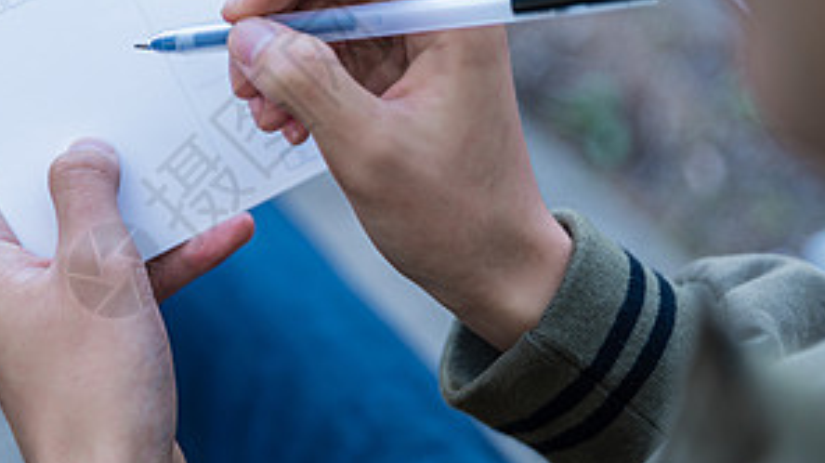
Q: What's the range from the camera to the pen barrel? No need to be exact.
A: 22 in
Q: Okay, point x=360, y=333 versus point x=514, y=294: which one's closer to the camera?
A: point x=514, y=294
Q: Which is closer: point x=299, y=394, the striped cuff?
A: the striped cuff
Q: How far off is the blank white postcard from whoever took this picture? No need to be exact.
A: 24 in
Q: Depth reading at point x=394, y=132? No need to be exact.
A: 22 in
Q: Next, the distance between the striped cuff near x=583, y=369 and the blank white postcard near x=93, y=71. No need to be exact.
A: 8 in
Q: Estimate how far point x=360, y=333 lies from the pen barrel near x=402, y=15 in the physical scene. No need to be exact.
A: 7 in
